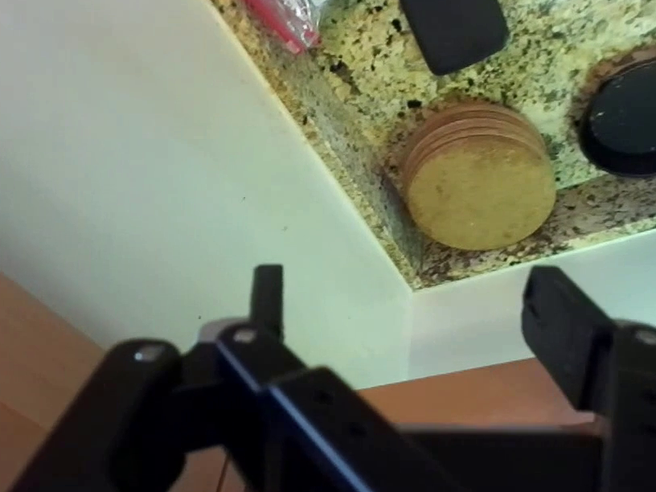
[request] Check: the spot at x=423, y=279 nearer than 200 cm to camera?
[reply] Yes.
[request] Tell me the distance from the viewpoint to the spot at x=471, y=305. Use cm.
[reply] ~79.7 cm.
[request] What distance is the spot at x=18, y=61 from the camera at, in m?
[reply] ~0.380 m.
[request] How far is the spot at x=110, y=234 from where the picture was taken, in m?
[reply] ~0.406 m.
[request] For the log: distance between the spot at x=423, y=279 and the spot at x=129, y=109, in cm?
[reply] ~51.2 cm.
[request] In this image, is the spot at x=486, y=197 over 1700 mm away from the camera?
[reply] No.
